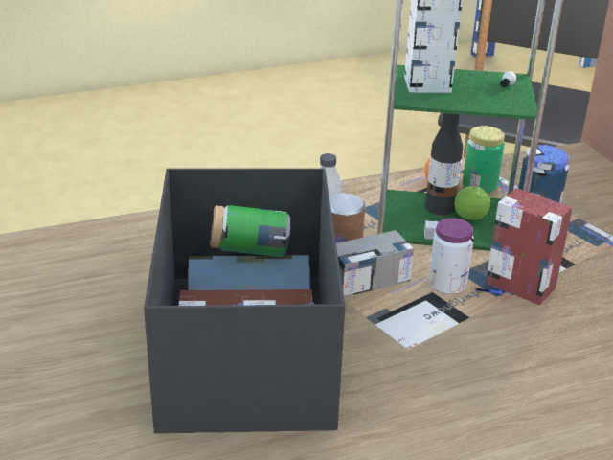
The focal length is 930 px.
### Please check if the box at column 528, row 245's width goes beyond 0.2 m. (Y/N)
N.

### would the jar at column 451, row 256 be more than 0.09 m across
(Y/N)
N.

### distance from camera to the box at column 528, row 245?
Around 1.56 m.

